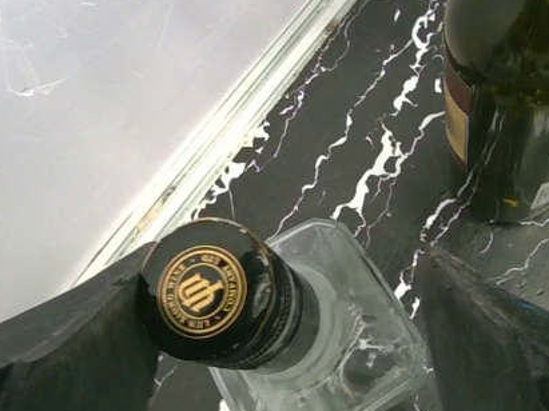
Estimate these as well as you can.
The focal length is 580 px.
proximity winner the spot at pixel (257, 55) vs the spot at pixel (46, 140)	the spot at pixel (46, 140)
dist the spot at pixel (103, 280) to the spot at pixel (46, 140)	11.4 in
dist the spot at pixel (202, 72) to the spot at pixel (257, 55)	1.9 in
